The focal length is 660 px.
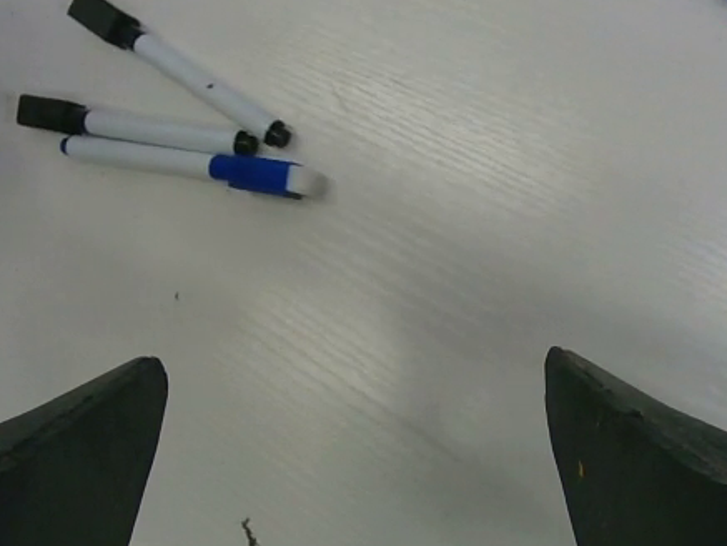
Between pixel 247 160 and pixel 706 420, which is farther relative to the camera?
pixel 247 160

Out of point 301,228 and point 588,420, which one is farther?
point 301,228

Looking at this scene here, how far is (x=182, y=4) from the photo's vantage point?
0.247m

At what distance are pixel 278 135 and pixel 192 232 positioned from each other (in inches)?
2.02

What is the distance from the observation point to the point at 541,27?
0.203 meters

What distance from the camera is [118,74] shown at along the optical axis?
25.6cm

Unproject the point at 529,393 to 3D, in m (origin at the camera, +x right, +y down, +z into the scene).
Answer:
(0.052, 0.038, 0.205)

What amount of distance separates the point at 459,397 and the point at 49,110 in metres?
0.188

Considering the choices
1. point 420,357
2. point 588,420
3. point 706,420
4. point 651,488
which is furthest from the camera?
point 420,357

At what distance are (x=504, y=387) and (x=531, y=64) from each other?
102 mm

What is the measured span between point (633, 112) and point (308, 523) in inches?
6.80

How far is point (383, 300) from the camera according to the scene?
221mm

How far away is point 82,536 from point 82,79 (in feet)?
0.680

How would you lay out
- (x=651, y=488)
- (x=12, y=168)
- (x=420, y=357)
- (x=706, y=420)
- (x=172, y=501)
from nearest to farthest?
1. (x=651, y=488)
2. (x=706, y=420)
3. (x=420, y=357)
4. (x=172, y=501)
5. (x=12, y=168)

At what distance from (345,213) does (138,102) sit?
96 millimetres

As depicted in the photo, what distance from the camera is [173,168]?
9.52 inches

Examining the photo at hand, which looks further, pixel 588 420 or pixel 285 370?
pixel 285 370

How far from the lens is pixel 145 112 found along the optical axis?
252mm

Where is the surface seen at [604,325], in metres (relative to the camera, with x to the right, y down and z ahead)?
(0.073, 0.016, 0.197)

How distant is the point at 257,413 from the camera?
23.7 centimetres

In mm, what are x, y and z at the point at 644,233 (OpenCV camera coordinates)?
(84, -12, 193)

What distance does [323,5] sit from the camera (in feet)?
0.746

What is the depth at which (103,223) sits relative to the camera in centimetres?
26.0
